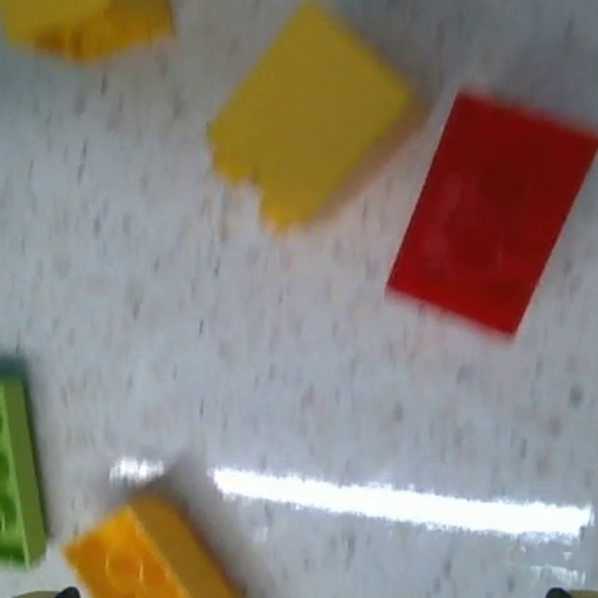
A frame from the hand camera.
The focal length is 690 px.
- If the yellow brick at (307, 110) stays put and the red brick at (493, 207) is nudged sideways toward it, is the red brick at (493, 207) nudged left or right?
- Left
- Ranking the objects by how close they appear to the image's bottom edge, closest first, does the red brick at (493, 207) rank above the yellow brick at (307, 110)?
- Yes
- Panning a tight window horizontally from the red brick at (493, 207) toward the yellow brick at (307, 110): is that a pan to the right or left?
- Left
